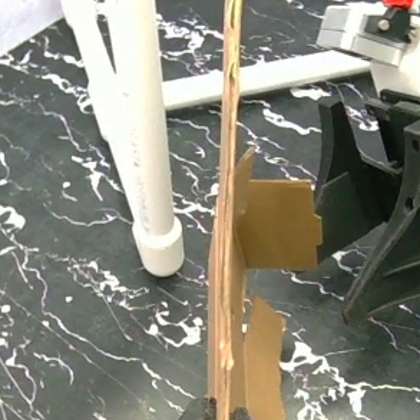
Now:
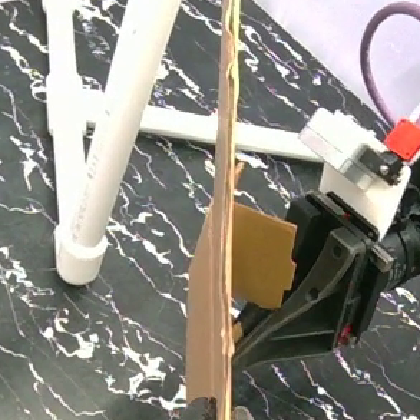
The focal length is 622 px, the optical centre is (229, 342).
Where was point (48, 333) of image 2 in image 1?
[152, 330]
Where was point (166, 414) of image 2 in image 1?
[289, 376]
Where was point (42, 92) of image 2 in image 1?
[88, 105]
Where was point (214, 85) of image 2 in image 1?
[253, 32]
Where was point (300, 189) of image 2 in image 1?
[371, 104]
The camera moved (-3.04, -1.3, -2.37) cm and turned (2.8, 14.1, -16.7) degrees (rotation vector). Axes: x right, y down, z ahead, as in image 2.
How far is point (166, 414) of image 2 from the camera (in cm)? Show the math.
Same point in image 1: (289, 376)
Lens distortion: small
Without the rotation = (289, 376) rotated by (-2.8, -14.1, 16.7) degrees = (120, 400)
Parallax in x = 120 - 166 = -46 px
Pixels from centre = 120 - 229 = -109 px
Depth = (focal length * move right - pixels from centre * move ahead) / parallax = (622 * (-3.04) - (-109) * (-2.37)) / (-46) = (-1890.88 - 258.33) / (-46) = -2149.21 / (-46) = 46.7 cm
